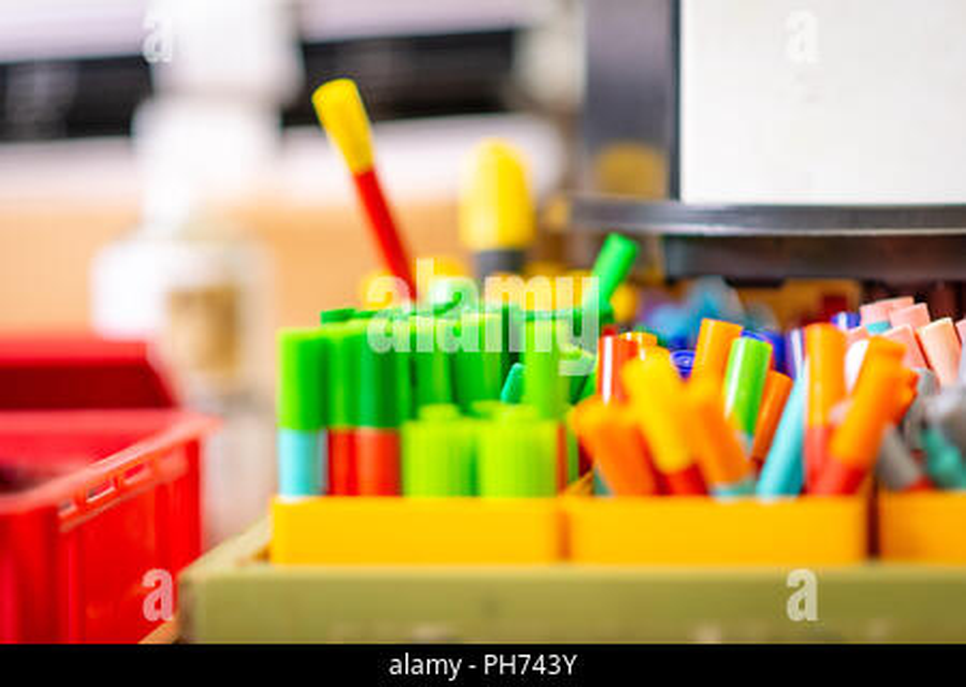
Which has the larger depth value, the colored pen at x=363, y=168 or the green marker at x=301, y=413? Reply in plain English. Of the colored pen at x=363, y=168 and the green marker at x=301, y=413, the camera is farther from the colored pen.
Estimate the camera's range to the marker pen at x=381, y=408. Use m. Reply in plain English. The estimated depth of the marker pen at x=381, y=408 from the camera is 0.564 m.
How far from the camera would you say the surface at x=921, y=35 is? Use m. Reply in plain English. The surface at x=921, y=35 sits 0.708 m from the camera.
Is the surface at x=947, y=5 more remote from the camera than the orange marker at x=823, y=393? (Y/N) Y.
